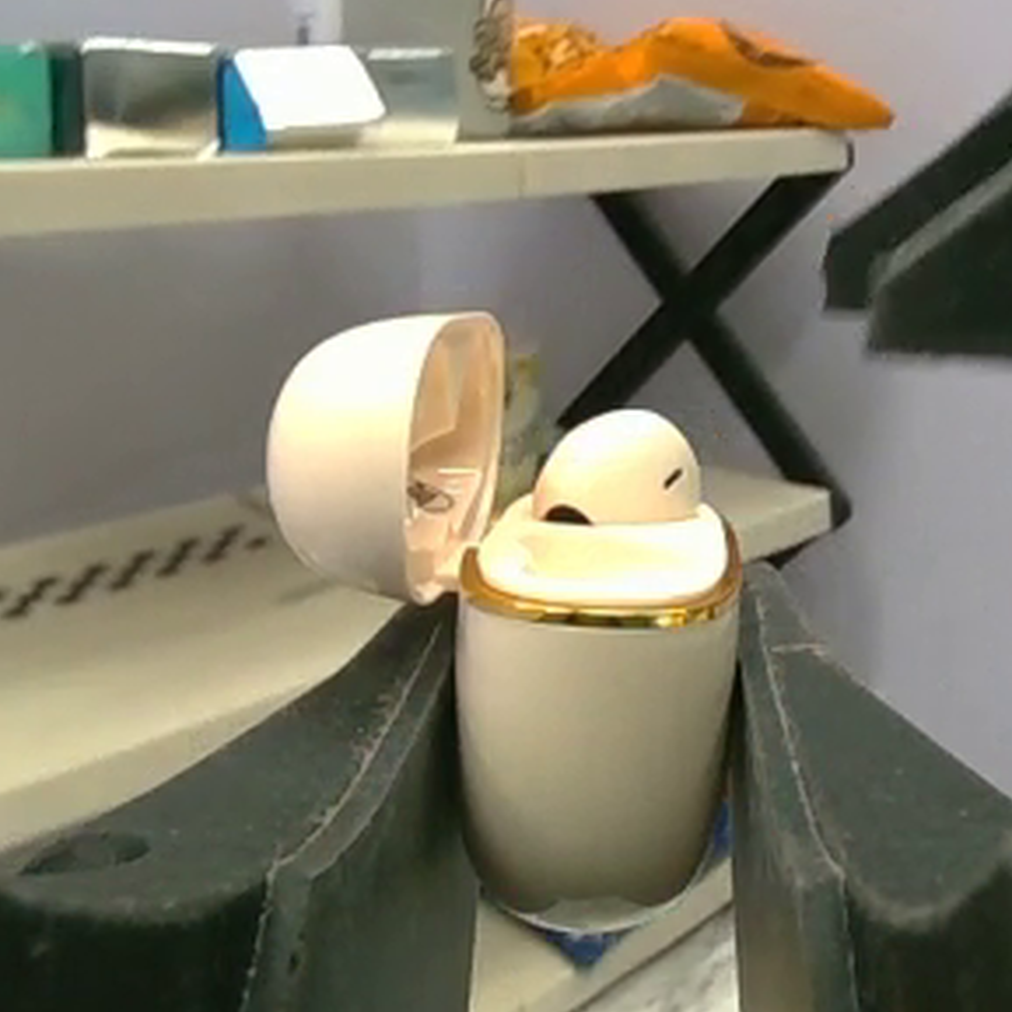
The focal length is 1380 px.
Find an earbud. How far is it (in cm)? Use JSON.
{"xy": [625, 470], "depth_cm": 12.6}
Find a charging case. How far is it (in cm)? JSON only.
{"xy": [593, 628], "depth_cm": 10.1}
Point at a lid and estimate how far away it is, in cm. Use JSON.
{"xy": [390, 411], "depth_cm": 10.8}
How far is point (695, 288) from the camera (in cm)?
83.0
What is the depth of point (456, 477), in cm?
13.2
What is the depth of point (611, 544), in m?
0.118
